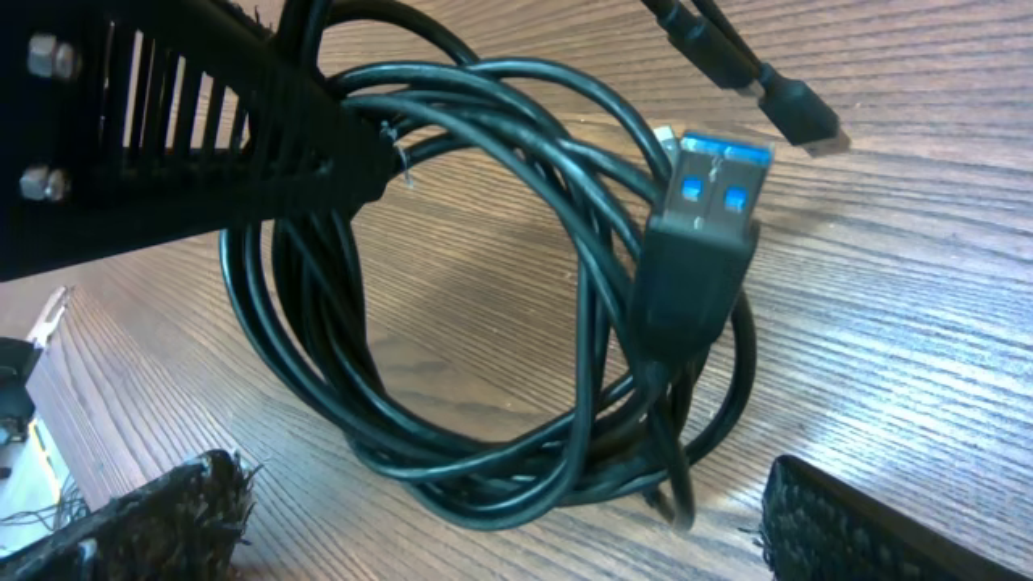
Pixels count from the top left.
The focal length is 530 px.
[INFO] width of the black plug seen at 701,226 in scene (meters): 0.015
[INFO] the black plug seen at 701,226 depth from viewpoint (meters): 0.077
